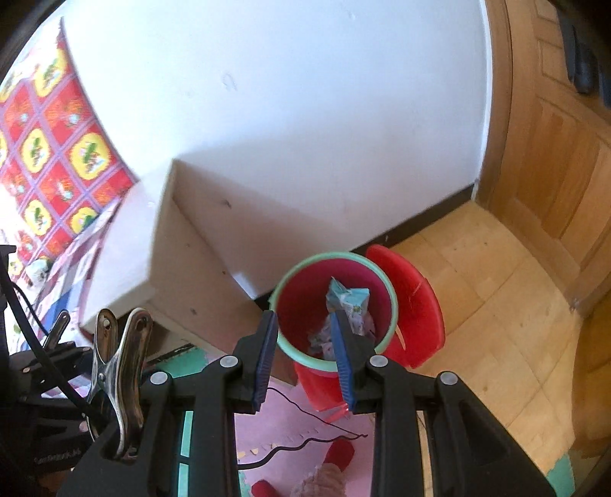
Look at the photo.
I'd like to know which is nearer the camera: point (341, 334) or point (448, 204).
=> point (341, 334)
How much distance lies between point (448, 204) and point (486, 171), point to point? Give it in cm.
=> 30.9 cm
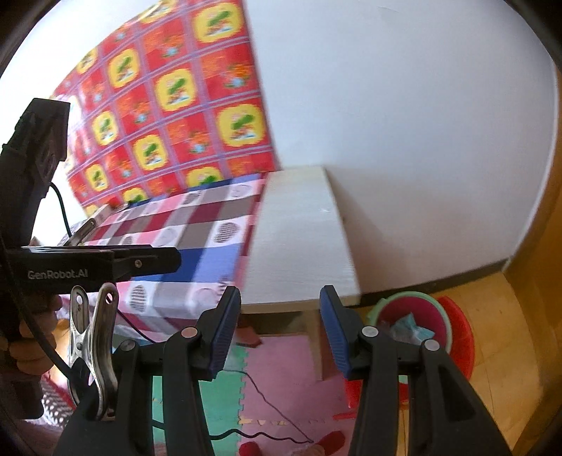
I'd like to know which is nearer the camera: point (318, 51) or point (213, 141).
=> point (318, 51)
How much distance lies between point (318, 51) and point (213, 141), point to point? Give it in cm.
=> 34.6 cm
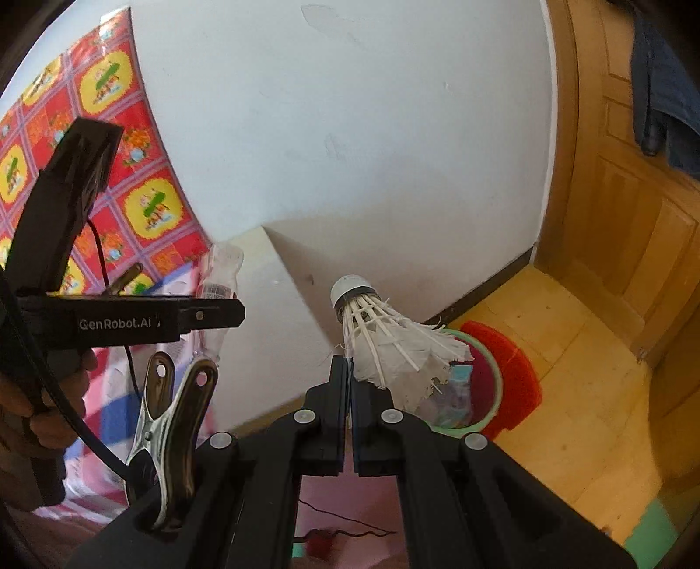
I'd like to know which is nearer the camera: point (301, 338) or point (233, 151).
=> point (301, 338)
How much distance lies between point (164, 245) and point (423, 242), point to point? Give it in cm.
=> 69.4 cm
